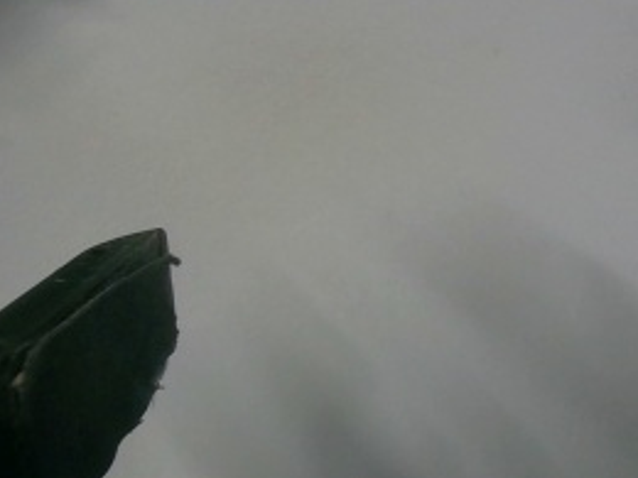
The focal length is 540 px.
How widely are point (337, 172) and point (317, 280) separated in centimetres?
4.8

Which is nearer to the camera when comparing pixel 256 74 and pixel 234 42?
pixel 256 74

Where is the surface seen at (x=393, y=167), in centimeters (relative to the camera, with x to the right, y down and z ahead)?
(2.9, -2.7, 20.0)

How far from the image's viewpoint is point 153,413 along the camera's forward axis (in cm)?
16.4

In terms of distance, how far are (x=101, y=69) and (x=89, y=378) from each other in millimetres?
253

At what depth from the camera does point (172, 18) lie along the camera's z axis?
30.3cm

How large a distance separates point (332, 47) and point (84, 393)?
0.22 m

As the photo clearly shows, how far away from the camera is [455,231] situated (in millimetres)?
177

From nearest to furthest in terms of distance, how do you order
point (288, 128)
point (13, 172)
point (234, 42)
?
point (288, 128)
point (13, 172)
point (234, 42)

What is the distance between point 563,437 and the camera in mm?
132

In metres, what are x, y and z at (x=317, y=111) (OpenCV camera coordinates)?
(0.000, -0.055, 0.229)

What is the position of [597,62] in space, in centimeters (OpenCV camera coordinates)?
(11.7, -7.4, 21.0)

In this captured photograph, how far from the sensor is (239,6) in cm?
29.7

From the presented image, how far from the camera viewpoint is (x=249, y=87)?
0.25m

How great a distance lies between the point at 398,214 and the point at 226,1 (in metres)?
0.19

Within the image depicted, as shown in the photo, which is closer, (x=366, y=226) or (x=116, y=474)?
(x=116, y=474)

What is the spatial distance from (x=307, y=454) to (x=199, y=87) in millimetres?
180

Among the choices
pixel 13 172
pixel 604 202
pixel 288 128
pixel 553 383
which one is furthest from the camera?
pixel 13 172

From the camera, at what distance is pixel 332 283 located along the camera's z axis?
176 millimetres

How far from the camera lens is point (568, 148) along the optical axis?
0.19 m

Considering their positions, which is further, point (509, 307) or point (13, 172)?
point (13, 172)

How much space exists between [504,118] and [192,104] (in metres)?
0.14

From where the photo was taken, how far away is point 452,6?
0.26 meters
